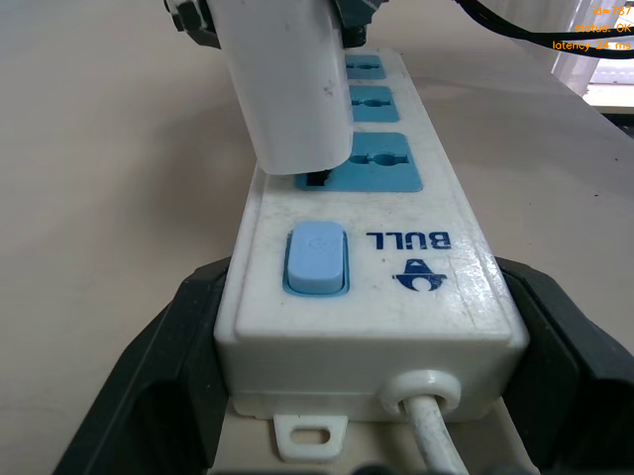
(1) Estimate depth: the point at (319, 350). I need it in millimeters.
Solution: ~69 millimetres
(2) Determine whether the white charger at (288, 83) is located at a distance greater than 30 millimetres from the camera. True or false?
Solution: true
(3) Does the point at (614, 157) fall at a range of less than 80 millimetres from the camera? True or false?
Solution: false
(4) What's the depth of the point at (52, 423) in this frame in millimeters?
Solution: ~88 millimetres
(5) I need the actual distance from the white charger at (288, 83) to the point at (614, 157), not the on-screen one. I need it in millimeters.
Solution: ~181 millimetres
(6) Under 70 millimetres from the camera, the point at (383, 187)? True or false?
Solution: false
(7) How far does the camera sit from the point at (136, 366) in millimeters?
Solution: ~61 millimetres
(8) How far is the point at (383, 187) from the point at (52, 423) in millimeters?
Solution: ~95 millimetres
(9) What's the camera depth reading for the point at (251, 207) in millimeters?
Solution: ~95 millimetres
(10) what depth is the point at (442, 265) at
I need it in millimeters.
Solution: ~79 millimetres
